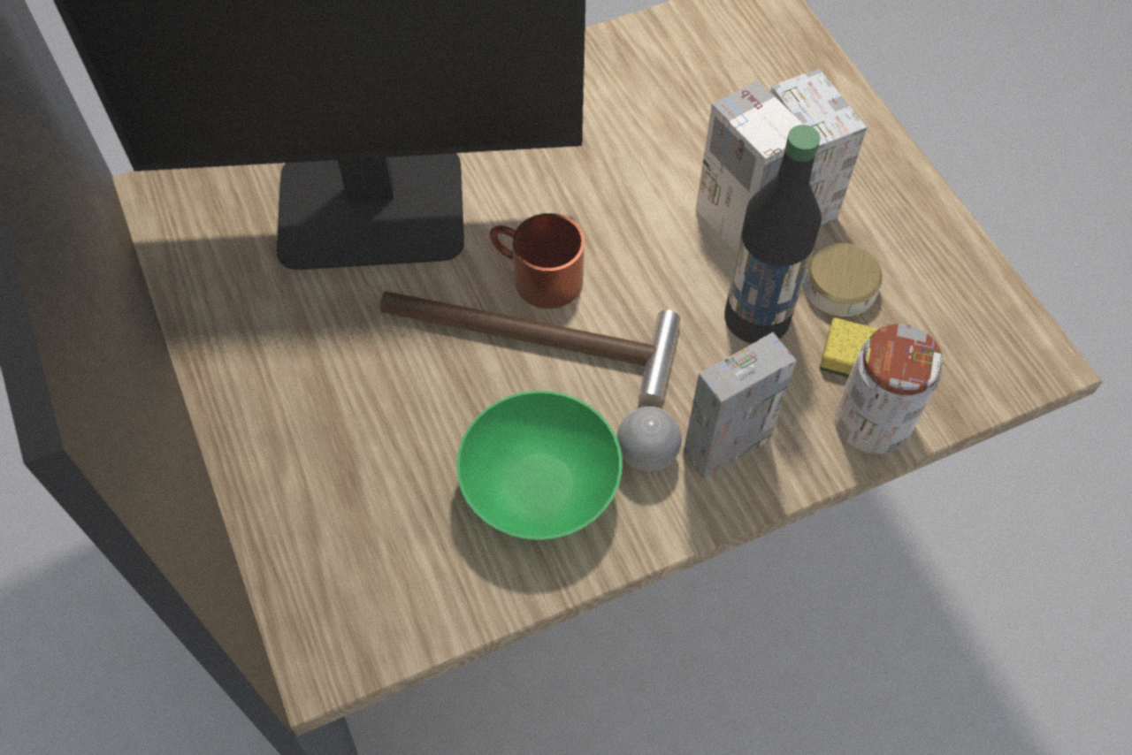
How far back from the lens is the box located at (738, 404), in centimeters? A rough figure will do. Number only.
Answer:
113
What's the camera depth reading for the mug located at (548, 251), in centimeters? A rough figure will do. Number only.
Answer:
139
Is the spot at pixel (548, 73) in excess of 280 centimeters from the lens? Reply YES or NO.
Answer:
NO
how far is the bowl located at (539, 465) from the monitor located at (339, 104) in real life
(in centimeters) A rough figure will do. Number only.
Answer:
44
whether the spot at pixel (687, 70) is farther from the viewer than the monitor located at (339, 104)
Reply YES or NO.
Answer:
YES
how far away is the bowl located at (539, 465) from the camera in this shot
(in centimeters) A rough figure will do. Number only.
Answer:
125
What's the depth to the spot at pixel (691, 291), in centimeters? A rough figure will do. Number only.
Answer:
137
